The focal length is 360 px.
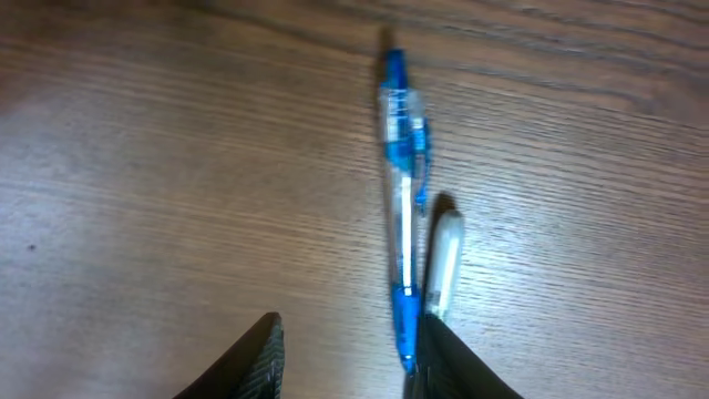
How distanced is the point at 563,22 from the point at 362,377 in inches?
6.97

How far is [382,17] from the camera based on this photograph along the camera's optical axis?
10.8cm

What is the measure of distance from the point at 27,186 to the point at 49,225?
0.70 inches

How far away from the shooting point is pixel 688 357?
0.582 ft

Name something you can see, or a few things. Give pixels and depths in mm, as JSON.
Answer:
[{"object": "blue pen", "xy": [401, 222], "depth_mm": 139}]

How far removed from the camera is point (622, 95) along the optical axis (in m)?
0.118

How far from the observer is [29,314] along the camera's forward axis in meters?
0.169

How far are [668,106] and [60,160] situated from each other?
0.707 feet

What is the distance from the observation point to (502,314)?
0.165 meters

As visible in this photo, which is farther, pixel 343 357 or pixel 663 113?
pixel 343 357

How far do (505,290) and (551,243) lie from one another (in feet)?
0.095

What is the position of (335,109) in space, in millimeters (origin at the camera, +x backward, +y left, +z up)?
(-122, 5, 30)

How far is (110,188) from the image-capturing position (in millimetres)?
137

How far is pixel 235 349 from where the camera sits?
0.071 meters

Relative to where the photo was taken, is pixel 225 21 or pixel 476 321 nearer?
pixel 225 21

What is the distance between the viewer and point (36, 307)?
0.167 metres

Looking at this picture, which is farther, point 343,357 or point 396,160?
point 343,357

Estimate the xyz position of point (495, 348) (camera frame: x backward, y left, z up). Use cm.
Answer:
(-17.6, -7.1, -7.4)
